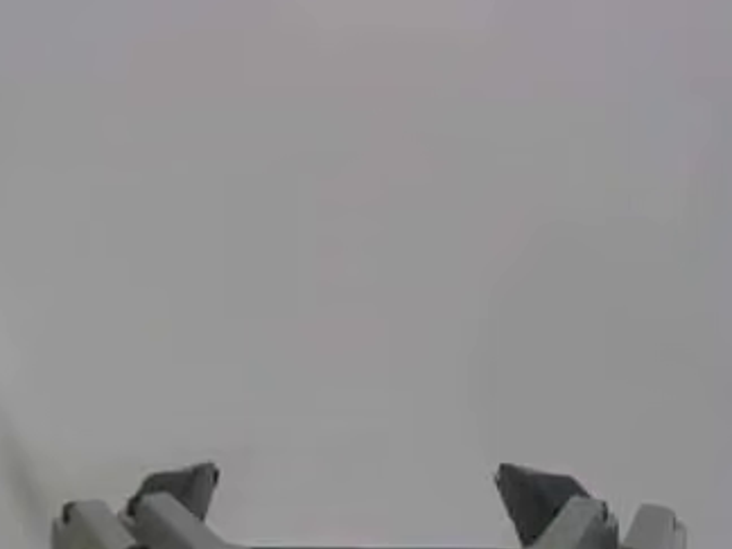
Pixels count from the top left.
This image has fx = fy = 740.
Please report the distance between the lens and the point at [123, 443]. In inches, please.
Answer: 22.3
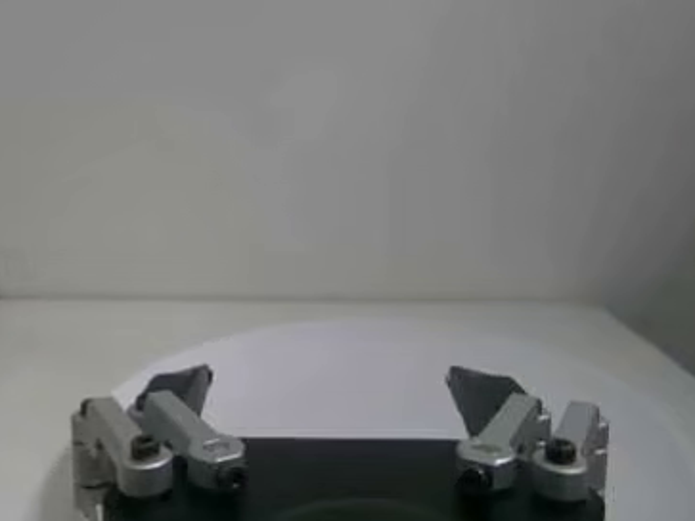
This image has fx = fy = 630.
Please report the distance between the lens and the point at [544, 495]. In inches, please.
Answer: 6.0
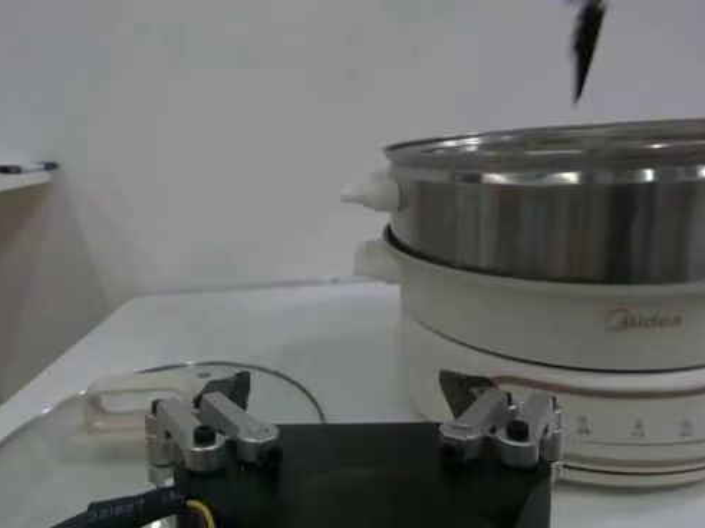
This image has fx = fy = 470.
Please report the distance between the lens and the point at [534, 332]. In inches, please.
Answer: 11.7
